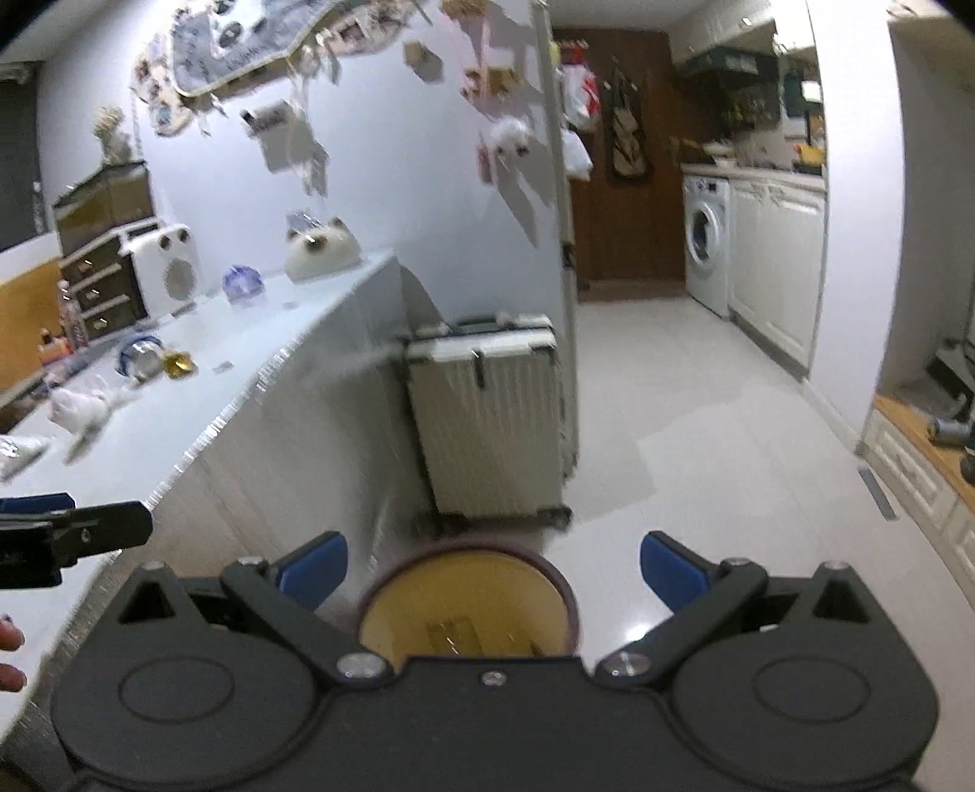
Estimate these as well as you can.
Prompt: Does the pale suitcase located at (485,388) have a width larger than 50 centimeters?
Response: No

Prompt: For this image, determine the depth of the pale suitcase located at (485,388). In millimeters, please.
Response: Approx. 1010 millimeters

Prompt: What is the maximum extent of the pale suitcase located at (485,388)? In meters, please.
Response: Approx. 0.509 meters

